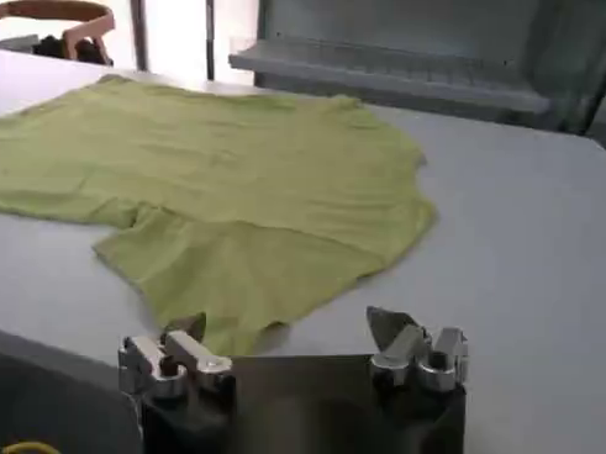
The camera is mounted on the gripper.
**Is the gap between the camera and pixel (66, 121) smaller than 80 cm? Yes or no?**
yes

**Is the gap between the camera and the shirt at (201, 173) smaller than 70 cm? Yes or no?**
yes

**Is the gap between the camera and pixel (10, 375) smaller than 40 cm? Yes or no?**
no

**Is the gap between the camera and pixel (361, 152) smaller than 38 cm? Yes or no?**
no

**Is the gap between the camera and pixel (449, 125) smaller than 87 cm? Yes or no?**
yes

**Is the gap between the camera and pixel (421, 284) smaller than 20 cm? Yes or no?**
no

